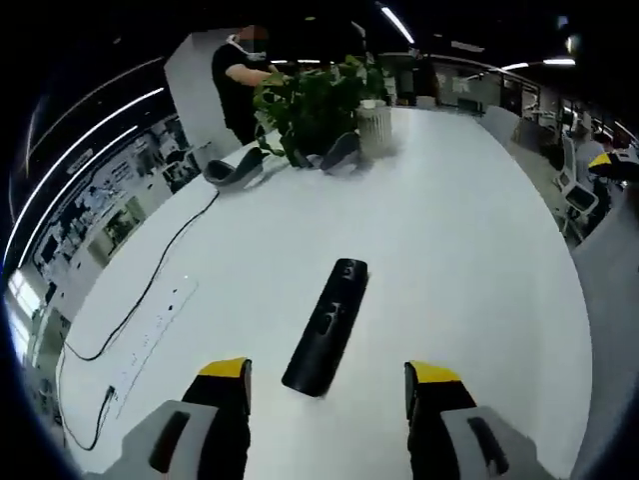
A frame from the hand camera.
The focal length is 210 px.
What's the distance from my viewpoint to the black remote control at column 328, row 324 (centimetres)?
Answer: Estimated at 18.8 centimetres.
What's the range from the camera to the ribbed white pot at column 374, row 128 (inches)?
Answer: Roughly 16.8 inches from the viewpoint.
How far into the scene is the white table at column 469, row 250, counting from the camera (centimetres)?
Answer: Approximately 23.9 centimetres.
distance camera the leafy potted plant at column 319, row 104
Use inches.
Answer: Depth: 15.1 inches.
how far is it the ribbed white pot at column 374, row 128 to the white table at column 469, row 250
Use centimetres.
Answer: About 35.8 centimetres, straight-line.
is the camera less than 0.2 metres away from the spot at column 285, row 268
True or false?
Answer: False
